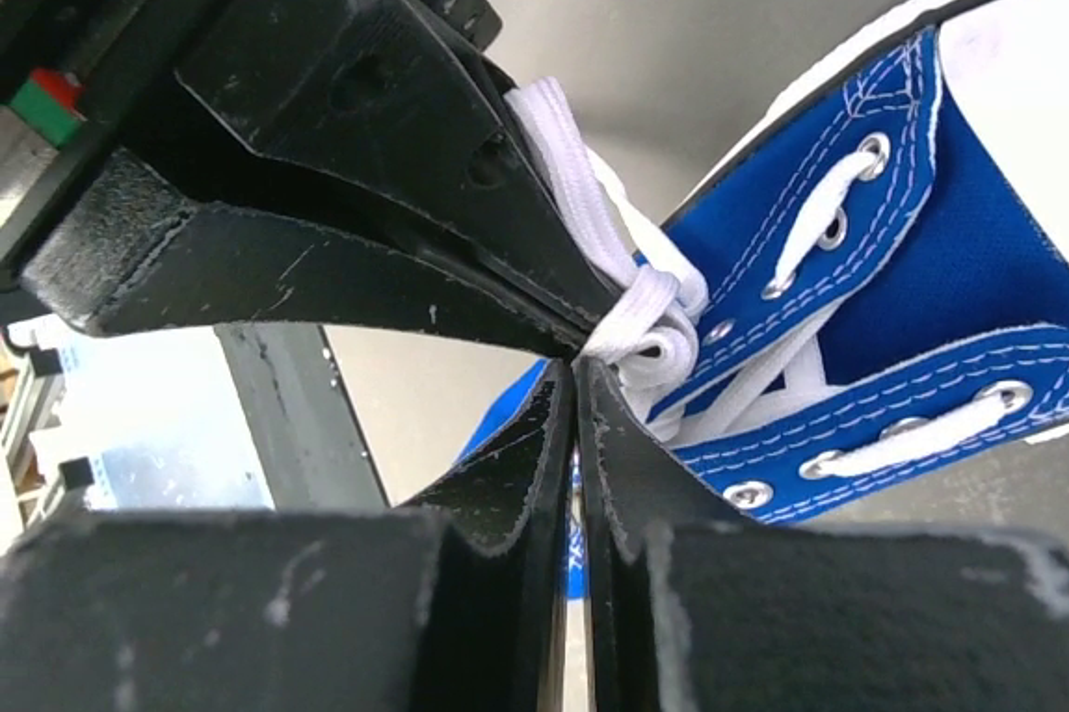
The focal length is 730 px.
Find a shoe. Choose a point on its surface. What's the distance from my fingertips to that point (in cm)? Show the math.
Where the fingertips would meet: pixel (576, 375), depth ≈ 14.9 cm
Shoe: pixel (926, 270), depth ≈ 13.6 cm
Forward = object depth - fingertip depth = 13.6 - 14.9 = -1.3 cm
Right of the fingertips ≈ 6.6 cm
Down from the fingertips ≈ -2.1 cm
Total distance = √(forward² + right² + down²) = √((-1.3)² + 6.6² + (-2.1)²) = 7.0 cm
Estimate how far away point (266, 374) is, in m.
0.42
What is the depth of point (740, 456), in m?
0.14
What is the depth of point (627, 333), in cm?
14.4
